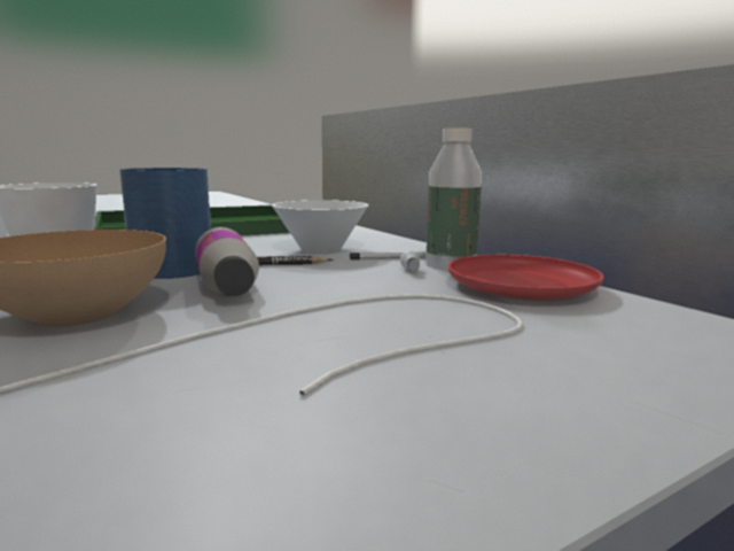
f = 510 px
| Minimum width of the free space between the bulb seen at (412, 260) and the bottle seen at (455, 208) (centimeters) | 1.6 |
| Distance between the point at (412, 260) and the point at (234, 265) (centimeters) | 18.8 |
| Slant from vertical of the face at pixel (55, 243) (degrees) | 12 |
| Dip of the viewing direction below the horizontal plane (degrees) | 14 |
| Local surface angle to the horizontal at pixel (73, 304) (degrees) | 48 |
